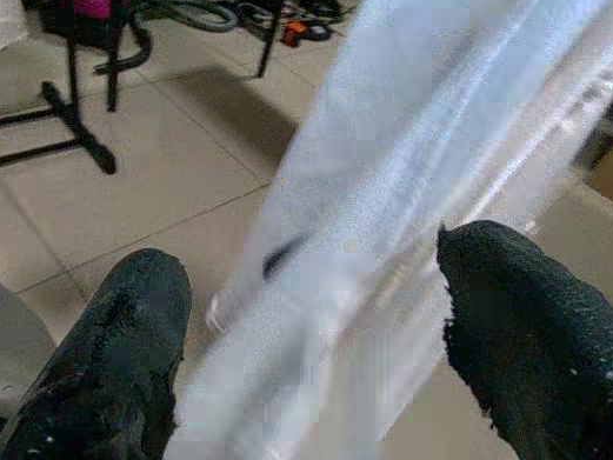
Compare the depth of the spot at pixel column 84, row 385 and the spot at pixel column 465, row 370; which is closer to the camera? The spot at pixel column 84, row 385
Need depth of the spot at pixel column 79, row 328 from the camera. ~0.07 metres
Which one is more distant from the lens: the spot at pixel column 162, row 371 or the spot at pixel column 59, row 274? The spot at pixel column 59, row 274
